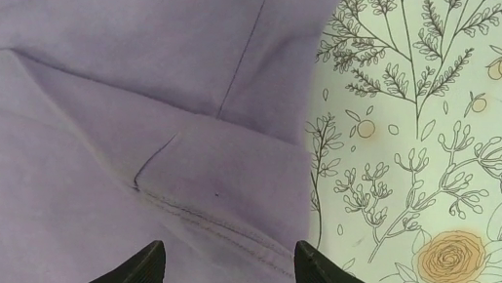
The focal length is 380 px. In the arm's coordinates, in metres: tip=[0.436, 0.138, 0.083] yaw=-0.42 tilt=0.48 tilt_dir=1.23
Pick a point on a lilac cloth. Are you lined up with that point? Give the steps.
Lilac cloth: pixel (112, 103)
Spot straight below the gripper: (231, 211)
Offset right in the image ≈ -0.058 m
Offset up in the image ≈ 0.045 m
Image right, in the arm's axes = (cos(yaw), sin(yaw)) = (cos(-0.42), sin(-0.42)) = (0.913, -0.408)
Image up, in the arm's axes = (-sin(yaw), cos(yaw)) = (0.408, 0.913)
Move = offset right · image right + offset up · image up = -0.058 · (0.913, -0.408) + 0.045 · (0.408, 0.913) = (-0.035, 0.065) m
Goal = tip + move = (0.436, 0.138) + (-0.035, 0.065) = (0.401, 0.203) m
Length of the move = √((-0.035)² + 0.065²) = 0.074 m
Lined up (within 0.02 m)? 0.074 ≥ 0.02, so no
